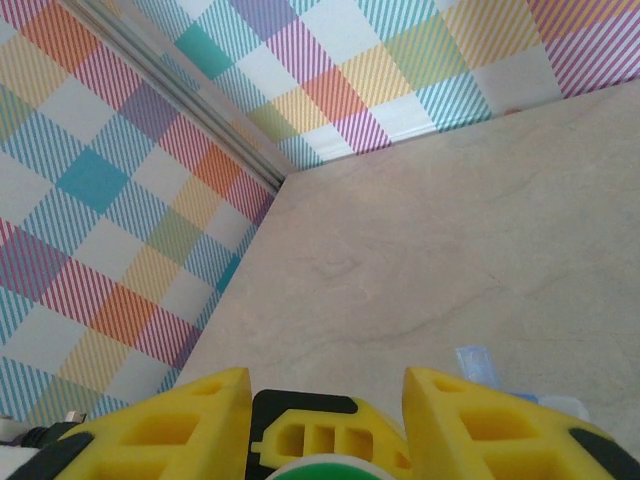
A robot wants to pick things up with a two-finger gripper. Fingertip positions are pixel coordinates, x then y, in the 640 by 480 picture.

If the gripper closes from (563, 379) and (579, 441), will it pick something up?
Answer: Yes

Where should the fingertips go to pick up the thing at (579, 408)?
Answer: [[566, 425], [570, 386]]

